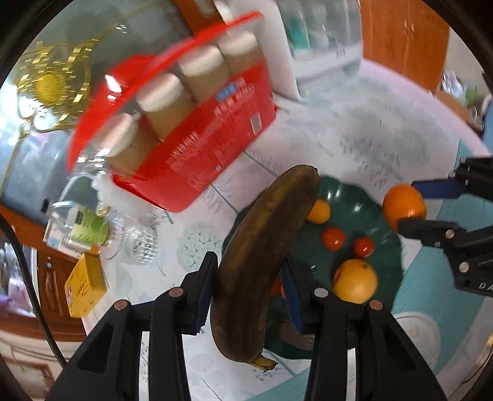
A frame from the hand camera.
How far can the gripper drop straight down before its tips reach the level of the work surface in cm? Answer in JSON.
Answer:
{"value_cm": 13.1}
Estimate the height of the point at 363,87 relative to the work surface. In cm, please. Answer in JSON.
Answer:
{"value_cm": 0.0}
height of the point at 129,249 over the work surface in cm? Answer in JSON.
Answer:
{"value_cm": 4.9}
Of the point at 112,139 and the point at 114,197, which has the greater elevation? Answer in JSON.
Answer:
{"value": "point at 112,139"}
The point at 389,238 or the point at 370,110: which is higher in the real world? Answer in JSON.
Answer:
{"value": "point at 389,238"}
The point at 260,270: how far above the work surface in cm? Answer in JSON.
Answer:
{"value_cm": 16.0}
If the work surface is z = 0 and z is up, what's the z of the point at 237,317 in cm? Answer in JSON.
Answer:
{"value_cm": 15.8}
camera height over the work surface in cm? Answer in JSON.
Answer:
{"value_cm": 25.9}
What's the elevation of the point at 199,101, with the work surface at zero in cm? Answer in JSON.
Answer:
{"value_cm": 14.1}
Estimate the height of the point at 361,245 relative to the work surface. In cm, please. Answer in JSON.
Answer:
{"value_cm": 2.6}
